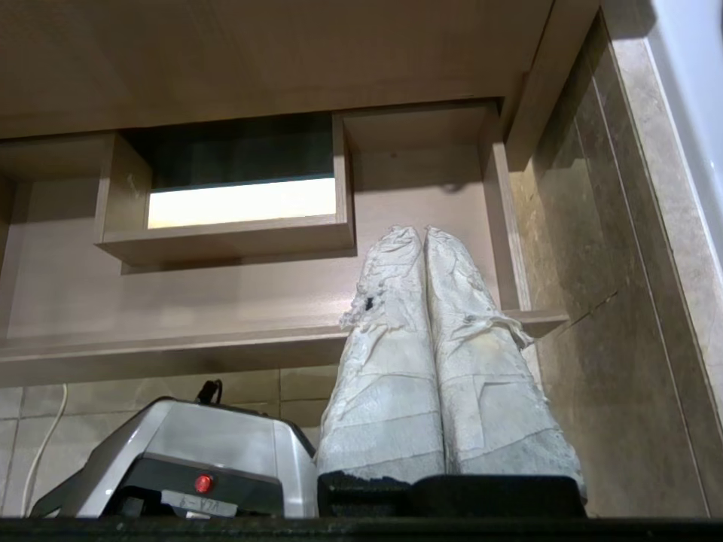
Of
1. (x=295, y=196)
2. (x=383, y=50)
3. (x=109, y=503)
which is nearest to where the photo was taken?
(x=383, y=50)

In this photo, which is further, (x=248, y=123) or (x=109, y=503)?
(x=248, y=123)

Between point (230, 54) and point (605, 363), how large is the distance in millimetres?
697

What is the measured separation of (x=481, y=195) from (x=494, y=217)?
87 millimetres

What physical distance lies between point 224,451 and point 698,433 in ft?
2.22

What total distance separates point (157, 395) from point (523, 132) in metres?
0.94

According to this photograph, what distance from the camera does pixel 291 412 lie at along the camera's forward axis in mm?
1060

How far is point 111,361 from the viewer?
711mm

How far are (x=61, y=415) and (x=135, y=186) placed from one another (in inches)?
22.19

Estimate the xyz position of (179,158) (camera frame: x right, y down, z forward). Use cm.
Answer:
(-37.8, -23.4, 102.4)

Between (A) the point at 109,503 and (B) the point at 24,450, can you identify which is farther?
(B) the point at 24,450

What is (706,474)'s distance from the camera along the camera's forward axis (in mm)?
489

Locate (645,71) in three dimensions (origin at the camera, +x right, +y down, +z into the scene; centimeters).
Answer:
(35.8, -25.3, 59.9)

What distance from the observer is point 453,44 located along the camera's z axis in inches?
26.15

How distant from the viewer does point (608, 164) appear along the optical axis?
25.89 inches

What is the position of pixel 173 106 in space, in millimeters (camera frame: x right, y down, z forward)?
(-291, -255, 764)

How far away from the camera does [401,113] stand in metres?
0.83

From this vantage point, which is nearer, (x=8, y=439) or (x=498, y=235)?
(x=498, y=235)

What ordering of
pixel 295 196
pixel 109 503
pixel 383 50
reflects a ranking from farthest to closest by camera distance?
1. pixel 295 196
2. pixel 109 503
3. pixel 383 50

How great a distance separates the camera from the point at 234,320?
874mm

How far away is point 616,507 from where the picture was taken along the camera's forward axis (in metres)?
0.71

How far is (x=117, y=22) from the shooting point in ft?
1.98

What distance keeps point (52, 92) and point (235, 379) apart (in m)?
0.65
